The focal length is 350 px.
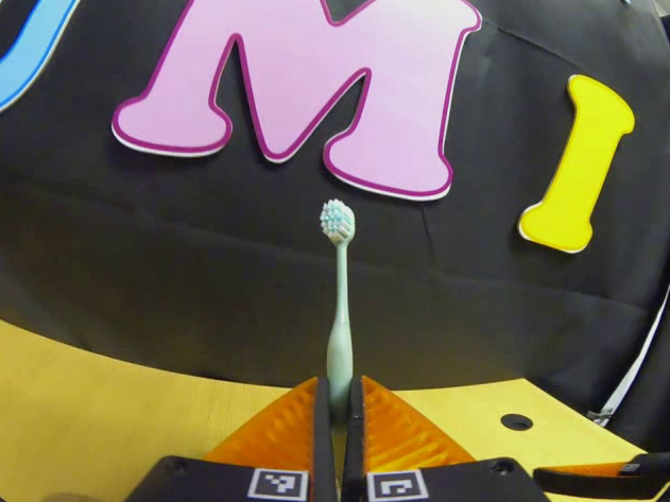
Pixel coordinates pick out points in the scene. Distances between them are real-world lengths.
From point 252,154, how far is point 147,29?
0.659ft

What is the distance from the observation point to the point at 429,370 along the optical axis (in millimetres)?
467

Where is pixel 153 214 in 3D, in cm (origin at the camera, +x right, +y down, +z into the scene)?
(-19.0, -4.0, 31.8)

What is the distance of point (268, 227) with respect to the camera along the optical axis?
353mm

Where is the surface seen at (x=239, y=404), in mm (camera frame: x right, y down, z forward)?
(-120, 221, 376)

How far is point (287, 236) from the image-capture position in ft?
1.186

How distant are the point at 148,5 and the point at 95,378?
0.497 meters

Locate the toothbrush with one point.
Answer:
(339,298)

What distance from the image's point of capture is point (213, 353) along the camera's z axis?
398 millimetres

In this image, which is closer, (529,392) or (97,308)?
(97,308)

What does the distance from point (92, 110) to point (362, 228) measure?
332mm

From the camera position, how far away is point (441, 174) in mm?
368

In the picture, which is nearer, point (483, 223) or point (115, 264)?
point (115, 264)

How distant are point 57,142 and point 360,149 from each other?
13.15 inches

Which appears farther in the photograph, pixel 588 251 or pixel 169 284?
pixel 588 251

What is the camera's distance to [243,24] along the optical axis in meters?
0.262

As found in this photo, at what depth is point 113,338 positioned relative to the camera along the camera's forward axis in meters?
0.364

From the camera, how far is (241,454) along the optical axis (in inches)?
3.21
